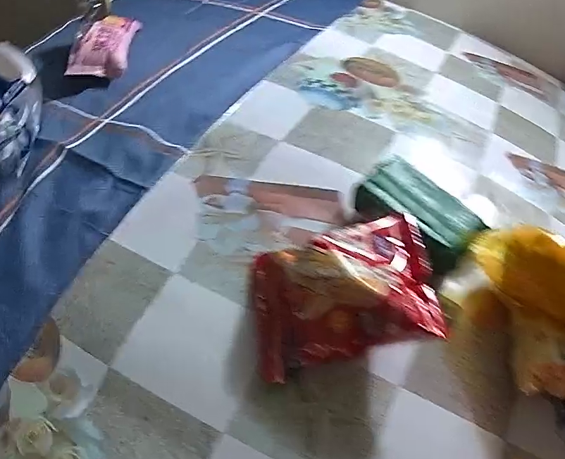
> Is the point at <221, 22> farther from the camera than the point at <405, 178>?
Yes.
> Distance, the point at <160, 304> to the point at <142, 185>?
89 millimetres.
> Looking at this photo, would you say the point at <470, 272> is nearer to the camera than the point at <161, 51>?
Yes.
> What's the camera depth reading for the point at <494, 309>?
236 millimetres.
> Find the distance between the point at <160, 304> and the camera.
222 millimetres.
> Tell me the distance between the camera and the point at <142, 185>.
272 millimetres.
